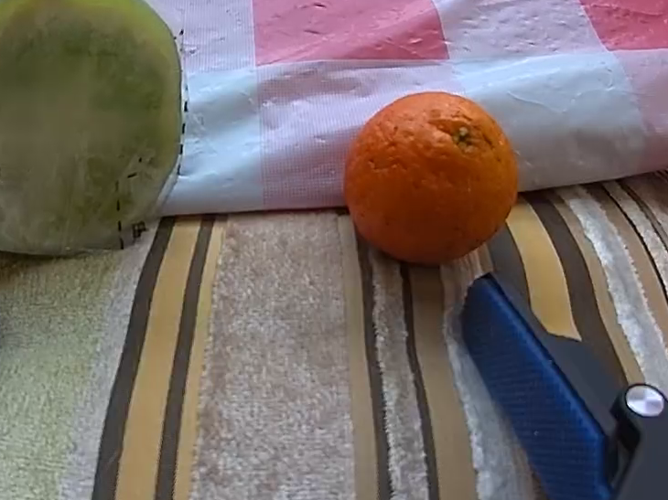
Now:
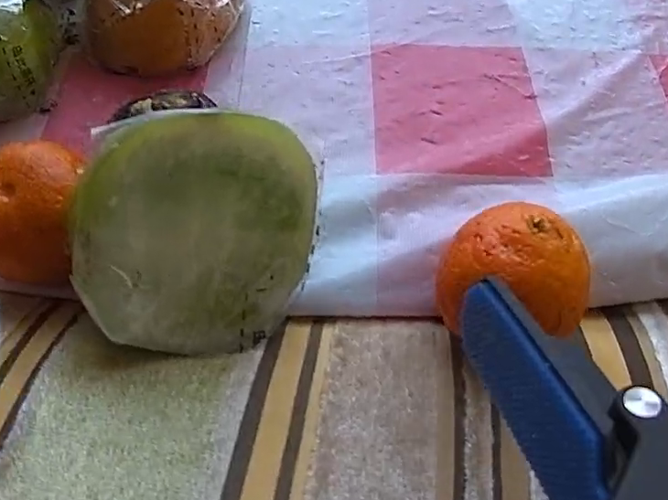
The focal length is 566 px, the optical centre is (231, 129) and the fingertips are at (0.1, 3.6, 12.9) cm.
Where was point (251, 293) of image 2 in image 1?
[121, 181]
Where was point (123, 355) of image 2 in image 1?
[1, 266]
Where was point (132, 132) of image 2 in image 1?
out of view
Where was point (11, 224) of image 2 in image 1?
out of view
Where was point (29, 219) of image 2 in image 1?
out of view
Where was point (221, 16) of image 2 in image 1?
out of view
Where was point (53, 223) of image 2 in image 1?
out of view
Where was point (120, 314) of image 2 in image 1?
out of view
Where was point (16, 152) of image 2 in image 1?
out of view
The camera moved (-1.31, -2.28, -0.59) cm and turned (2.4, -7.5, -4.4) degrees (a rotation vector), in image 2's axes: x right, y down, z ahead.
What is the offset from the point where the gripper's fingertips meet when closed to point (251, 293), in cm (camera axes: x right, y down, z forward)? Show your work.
In image 1: (121, 181)
Lens distortion: small
With the camera's turn undone = (121, 181) rotated by (-2.4, 7.5, 4.4) degrees = (192, 198)
Shift in y = 198 - 293 = -95 px
Pixels from centre = 198 - 129 = 69 px
Depth = (focal length * move down - pixels from centre * move ahead) / shift = (566 * (-2.28) - 69 * (-0.59)) / (-95) = (-1290.48 - (-40.71)) / (-95) = -1249.77 / (-95) = 13.2 cm
Right of the camera ~ 0.5 cm
Down from the camera ~ 4.0 cm
From the fingertips = (right, down, depth) - fingertips = (0.5, 4.0, 13.2) - (0.1, 3.6, 12.9) = (0.4, 0.4, 0.3) cm
Between the fingers? yes
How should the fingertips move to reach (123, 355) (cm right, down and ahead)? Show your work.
In image 1: (1, 266)
Lens distortion: too large to triangulate
Estimated depth ~ 13.0 cm
Right of the camera ~ -2.7 cm
Down from the camera ~ 5.6 cm
From the fingertips = (right, down, depth) - fingertips = (-2.7, 5.6, 13.0) - (0.1, 3.6, 12.9) = (-2.8, 2.0, 0.1) cm
Between the fingers? no
